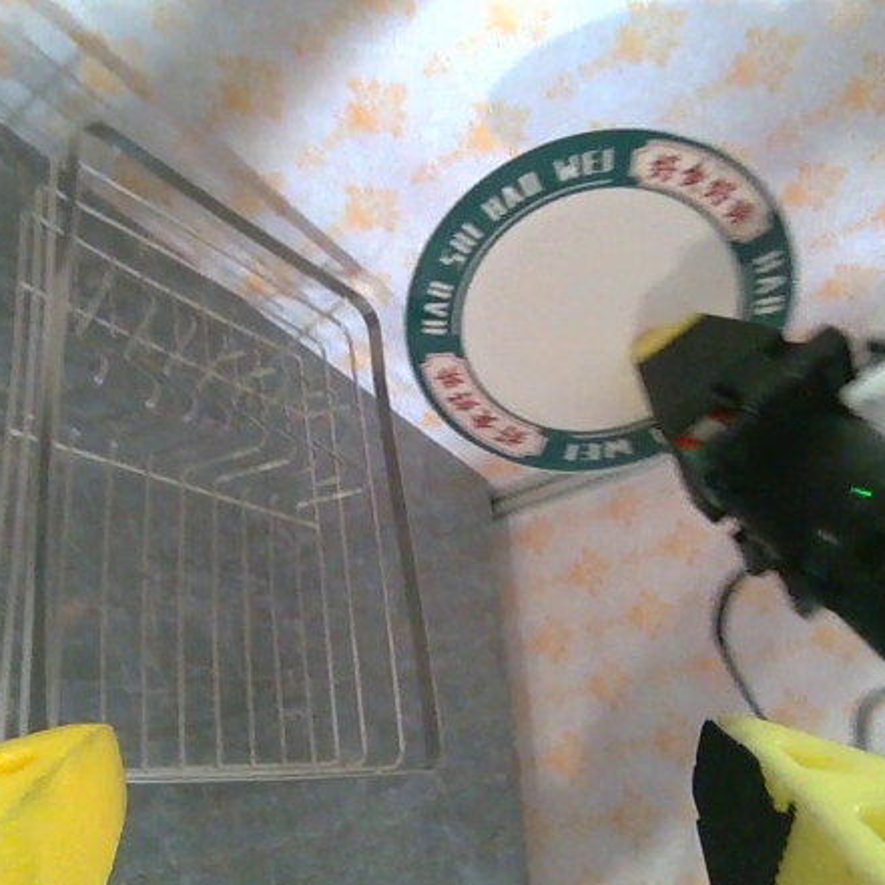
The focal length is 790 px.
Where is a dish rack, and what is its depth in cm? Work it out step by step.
Location: (203, 595)
Edge pixels: (204, 780), (253, 226)
Apparent span = √((253 − 204)² + (780 − 226)²) = 556 px
True span ≈ 44.4 cm
Distance from the camera = focal length × true span / apparent span = 790 × 44.4 / 556 = 63.1 cm
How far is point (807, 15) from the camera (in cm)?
53.8
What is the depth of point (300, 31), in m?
0.54
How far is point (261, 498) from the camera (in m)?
0.67
